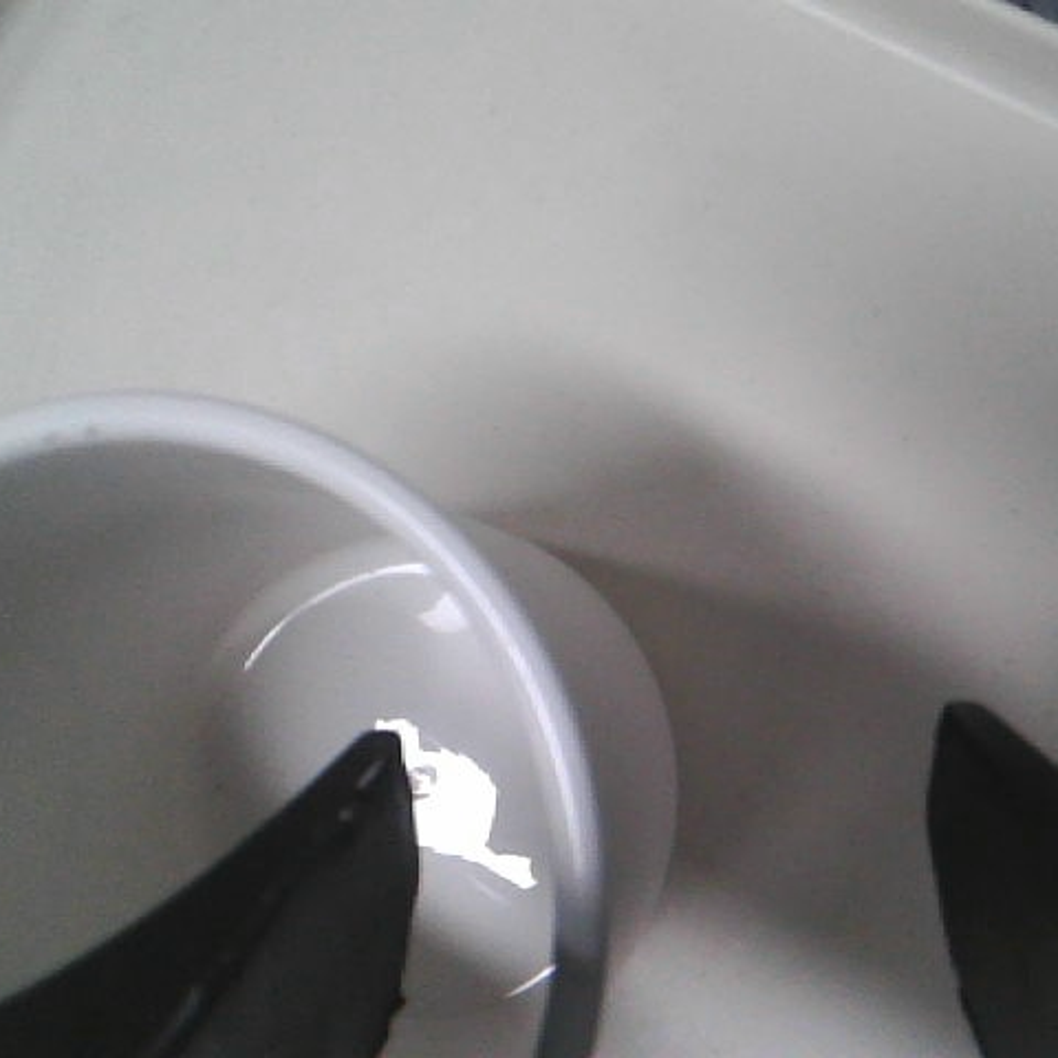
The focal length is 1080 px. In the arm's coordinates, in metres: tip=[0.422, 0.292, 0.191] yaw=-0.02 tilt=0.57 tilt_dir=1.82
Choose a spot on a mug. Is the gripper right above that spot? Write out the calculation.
Mug: at (494, 596)
Spot straight below the gripper: (751, 769)
Gap right in the image: about -0.013 m
Gap up in the image: about 0.021 m
Image right, in the arm's axes = (cos(yaw), sin(yaw)) = (cos(-0.02), sin(-0.02)) = (1.000, -0.020)
Image up, in the arm's axes = (-sin(yaw), cos(yaw)) = (0.020, 1.000)
Move = gap right * image right + gap up * image up = -0.013 * (1.000, -0.020) + 0.021 * (0.020, 1.000) = (-0.013, 0.021) m
Target = tip + move = (0.422, 0.292) + (-0.013, 0.021) = (0.409, 0.313) m
Distance to move = sqrt((-0.013)^2 + 0.021^2) = 0.025 m
Lined up (within 0.02 m)? 0.025 >= 0.02, so no
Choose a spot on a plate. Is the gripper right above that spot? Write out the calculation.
Plate: at (845, 267)
Spot straight below the gripper: (751, 769)
Gap right in the image: about 0.019 m
Gap up in the image: about 0.082 m
Image right, in the arm's axes = (cos(yaw), sin(yaw)) = (cos(-0.02), sin(-0.02)) = (1.000, -0.020)
Image up, in the arm's axes = (-sin(yaw), cos(yaw)) = (0.020, 1.000)
Move = gap right * image right + gap up * image up = 0.019 * (1.000, -0.020) + 0.082 * (0.020, 1.000) = (0.021, 0.082) m
Target = tip + move = (0.422, 0.292) + (0.021, 0.082) = (0.443, 0.374) m
Distance to move = sqrt(0.021^2 + 0.082^2) = 0.085 m
Lined up (within 0.02 m)? 0.085 >= 0.02, so no
